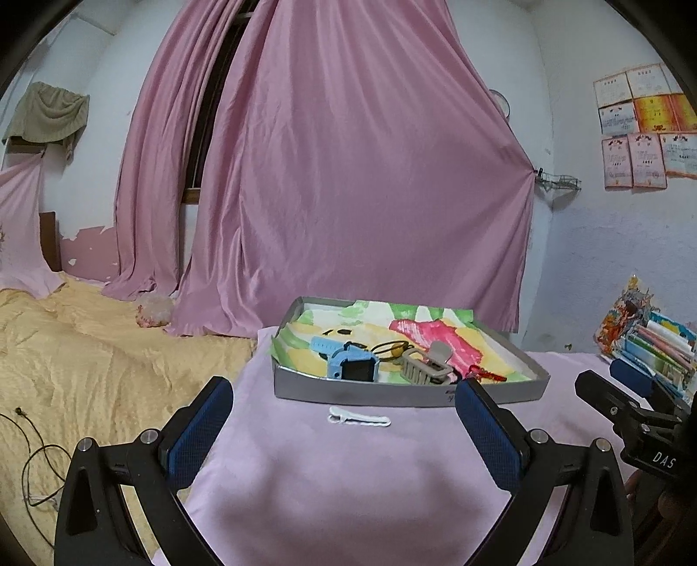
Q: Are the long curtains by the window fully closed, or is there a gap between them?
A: There's a gap between them
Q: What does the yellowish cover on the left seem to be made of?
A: It looks like a soft, wrinkled fabric.
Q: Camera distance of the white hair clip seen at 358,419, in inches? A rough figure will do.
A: ~9 inches
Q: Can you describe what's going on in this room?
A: A gripper with dark blue pads reaches toward a table covered in a pale purple cloth, where a shallow tray holds a few small items such as a watch and a claw-style hair clip. Behind it hang tall pink curtains, with a yellowish bed-like surface to the left. On the right, papers resembling certificates are stuck to the wall above a pile of books or magazines.
